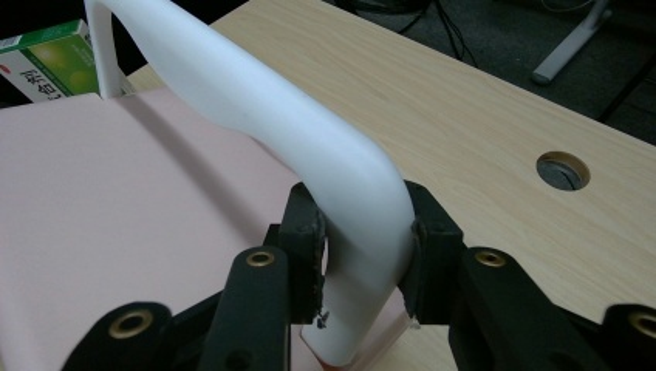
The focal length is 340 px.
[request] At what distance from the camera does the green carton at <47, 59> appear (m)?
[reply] About 0.337 meters from the camera.
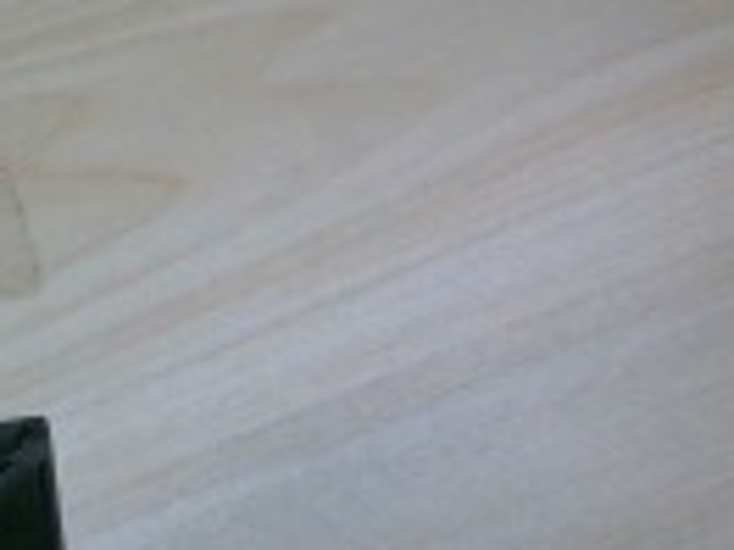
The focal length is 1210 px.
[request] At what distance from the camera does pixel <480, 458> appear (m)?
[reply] About 0.162 meters from the camera.
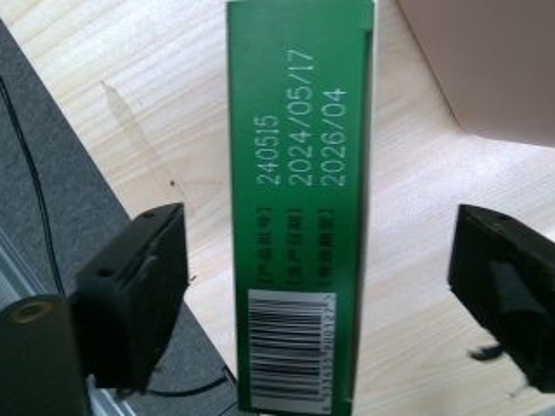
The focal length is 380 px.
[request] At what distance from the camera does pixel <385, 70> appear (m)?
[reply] About 0.205 meters from the camera.
